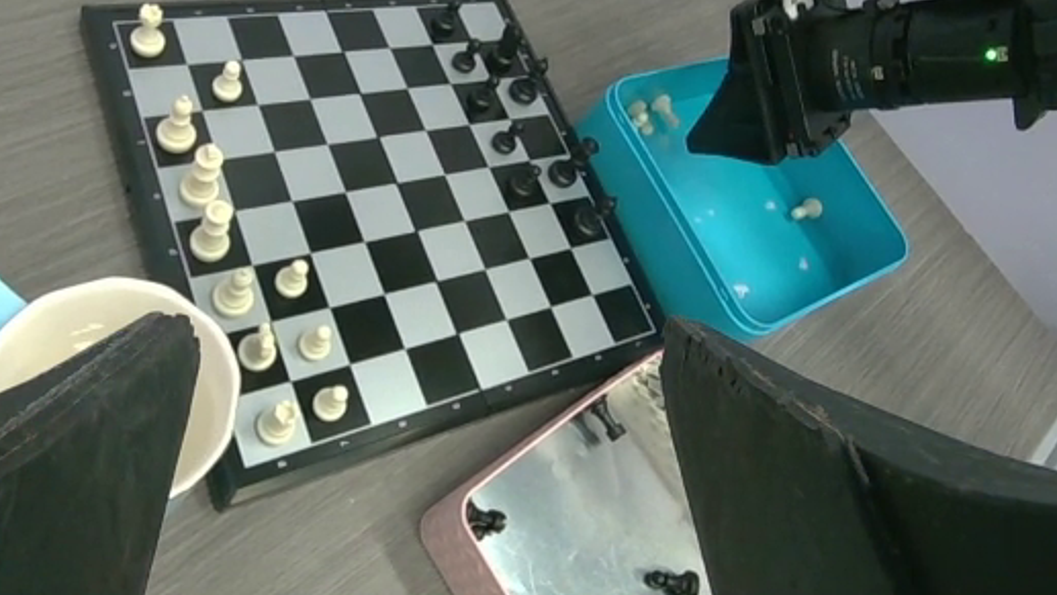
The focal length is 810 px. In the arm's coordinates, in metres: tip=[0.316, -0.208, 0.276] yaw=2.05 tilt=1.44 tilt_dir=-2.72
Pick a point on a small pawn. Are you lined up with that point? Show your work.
Small pawn: at (201, 187)
Going straight down, the gripper lands at: (227, 563)
Error right in the image: about -0.040 m
Error up in the image: about 0.170 m
Image right, in the arm's axes = (cos(yaw), sin(yaw)) = (cos(2.05), sin(2.05)) = (-0.461, 0.887)
Image up, in the arm's axes = (-sin(yaw), cos(yaw)) = (-0.887, -0.461)
Move = error right * image right + error up * image up = -0.040 * (-0.461, 0.887) + 0.170 * (-0.887, -0.461) = (-0.132, -0.114) m
Goal = tip + move = (0.316, -0.208) + (-0.132, -0.114) = (0.184, -0.322) m
Distance to move = sqrt((-0.132)^2 + (-0.114)^2) = 0.174 m
Lined up (within 0.02 m)? 0.174 >= 0.02, so no
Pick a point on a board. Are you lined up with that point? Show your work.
Board: at (469, 303)
Going straight down, the gripper lands at: (227, 563)
Error right in the image: about 0.111 m
Error up in the image: about 0.138 m
Image right, in the arm's axes = (cos(yaw), sin(yaw)) = (cos(2.05), sin(2.05)) = (-0.461, 0.887)
Image up, in the arm's axes = (-sin(yaw), cos(yaw)) = (-0.887, -0.461)
Move = error right * image right + error up * image up = 0.111 * (-0.461, 0.887) + 0.138 * (-0.887, -0.461) = (-0.174, 0.035) m
Goal = tip + move = (0.316, -0.208) + (-0.174, 0.035) = (0.142, -0.173) m
Distance to move = sqrt((-0.174)^2 + 0.035^2) = 0.177 m
Lined up (within 0.02 m)? 0.177 >= 0.02, so no
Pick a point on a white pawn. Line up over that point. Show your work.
White pawn: at (178, 135)
Going straight down, the gripper lands at: (227, 563)
Error right in the image: about -0.056 m
Error up in the image: about 0.198 m
Image right, in the arm's axes = (cos(yaw), sin(yaw)) = (cos(2.05), sin(2.05)) = (-0.461, 0.887)
Image up, in the arm's axes = (-sin(yaw), cos(yaw)) = (-0.887, -0.461)
Move = error right * image right + error up * image up = -0.056 * (-0.461, 0.887) + 0.198 * (-0.887, -0.461) = (-0.150, -0.141) m
Goal = tip + move = (0.316, -0.208) + (-0.150, -0.141) = (0.166, -0.349) m
Distance to move = sqrt((-0.150)^2 + (-0.141)^2) = 0.206 m
Lined up already (within 0.02 m)? 0.206 >= 0.02, so no
